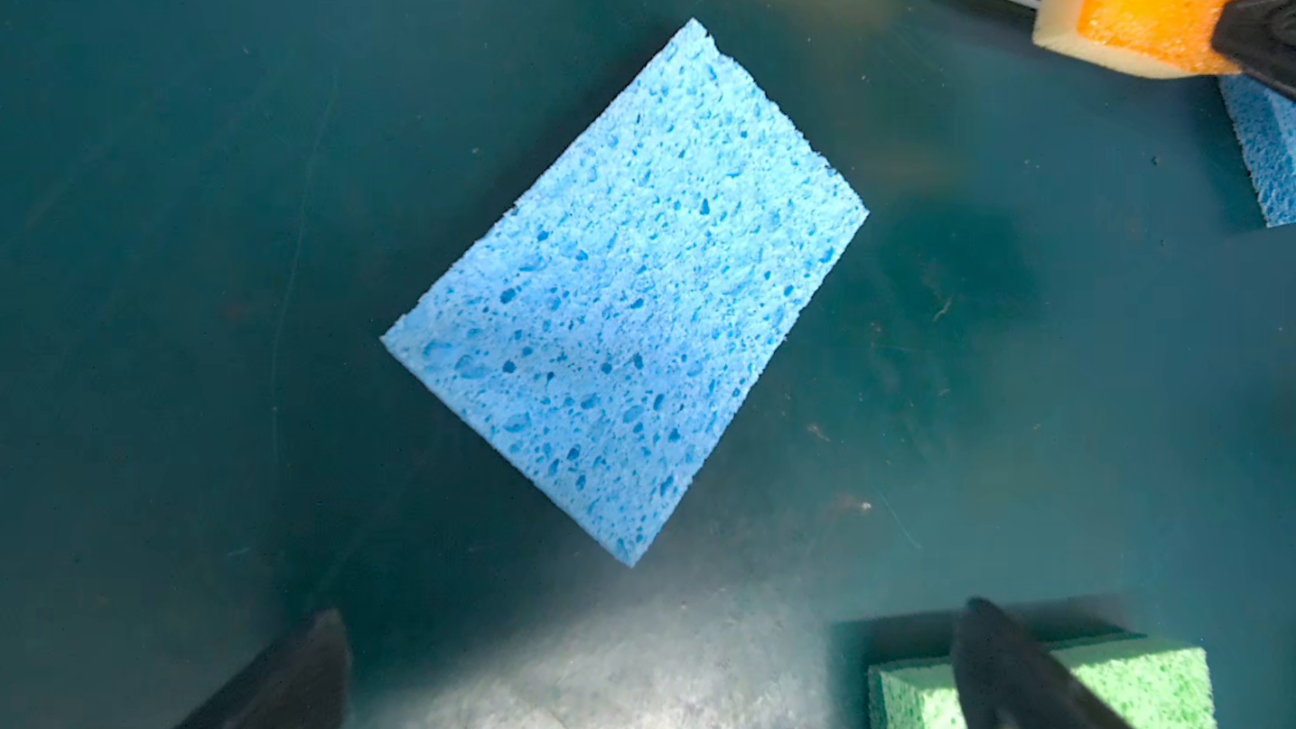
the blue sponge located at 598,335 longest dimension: 11.7 cm
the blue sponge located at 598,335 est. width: 7.3 cm
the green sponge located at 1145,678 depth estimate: 18.2 cm
